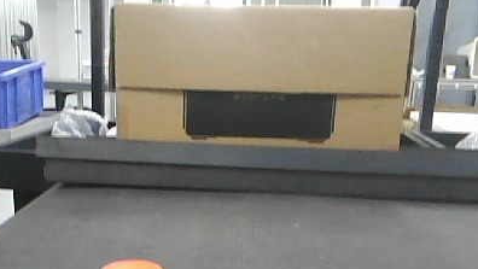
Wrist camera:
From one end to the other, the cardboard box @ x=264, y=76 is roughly 18.5 inches.
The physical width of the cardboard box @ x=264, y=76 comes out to 8.3 inches.
